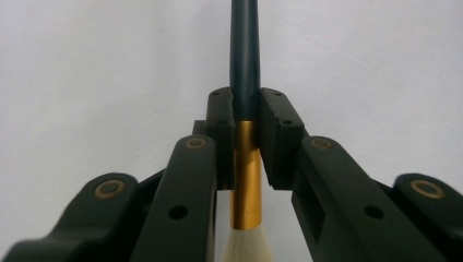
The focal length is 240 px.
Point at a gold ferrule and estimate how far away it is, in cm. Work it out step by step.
Location: (245, 195)
Opposite edges: (246, 121), (246, 229)
Size in pixels = 229 − 121 = 108 px
Physical size ≈ 4.8 cm
Distance = focal length × physical size ÷ size in pixels = 240 × 4.8 ÷ 108 = 10.7 cm
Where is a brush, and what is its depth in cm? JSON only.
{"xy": [244, 82], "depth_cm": 10.5}
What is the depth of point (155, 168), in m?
0.146
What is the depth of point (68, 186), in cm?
14.0
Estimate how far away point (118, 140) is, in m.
0.143
